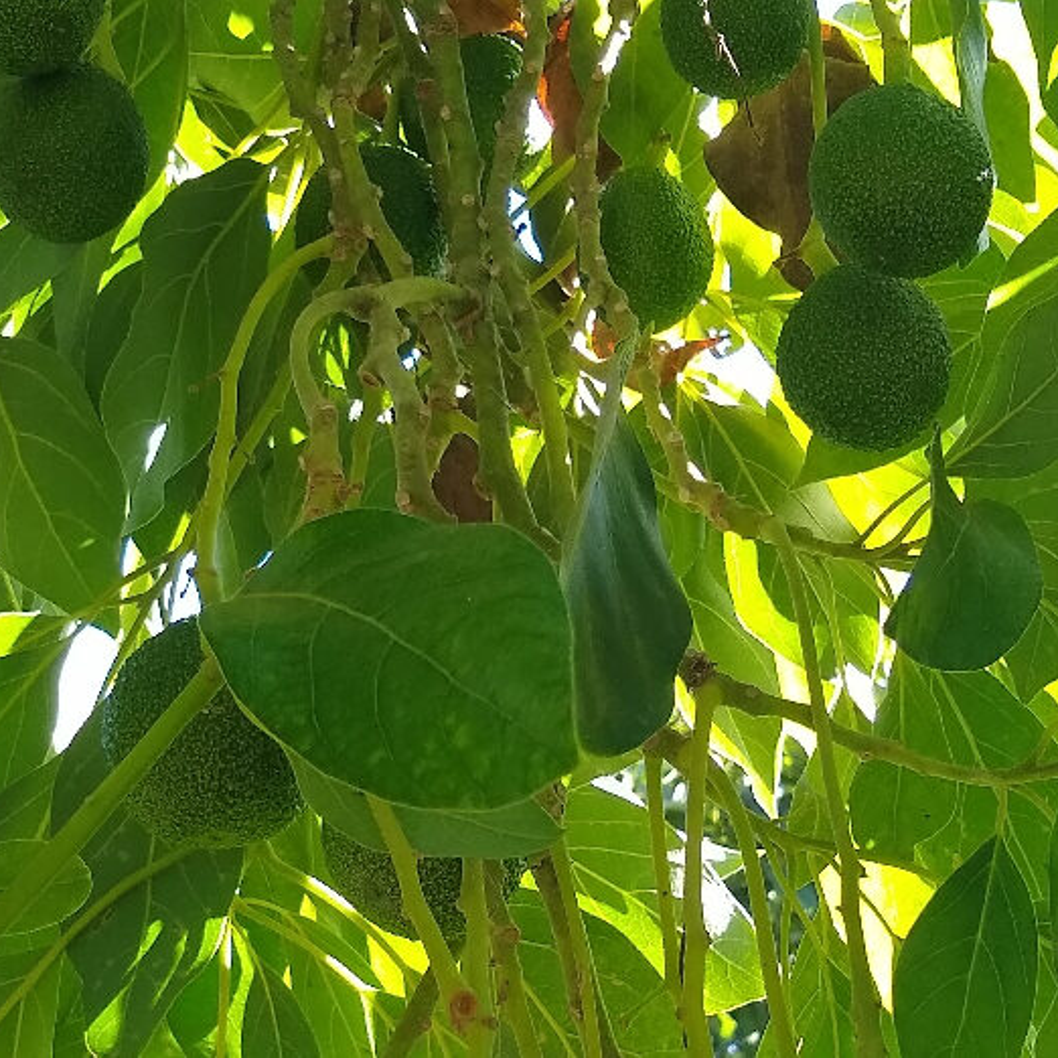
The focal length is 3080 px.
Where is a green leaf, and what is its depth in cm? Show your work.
Position in the image: (406, 657)
Edges: (213, 605), (572, 710)
Apparent span = √((572 - 213)² + (710 - 605)²) = 374 px
True span ≈ 9.5 cm
Distance from the camera = focal length × true span / apparent span = 3080 × 9.5 / 374 = 78.2 cm
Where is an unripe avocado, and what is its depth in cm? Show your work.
Position in the image: (201, 757)
Edges: (132, 653), (256, 840)
Apparent span = √((256 - 132)² + (840 - 653)²) = 224 px
True span ≈ 7.2 cm
Distance from the camera = focal length × true span / apparent span = 3080 × 7.2 / 224 = 99.0 cm
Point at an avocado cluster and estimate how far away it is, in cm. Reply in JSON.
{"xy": [45, 45], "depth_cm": 115.6}
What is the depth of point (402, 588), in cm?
79.3
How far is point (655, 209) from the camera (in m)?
1.13
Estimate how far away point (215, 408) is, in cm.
119.9
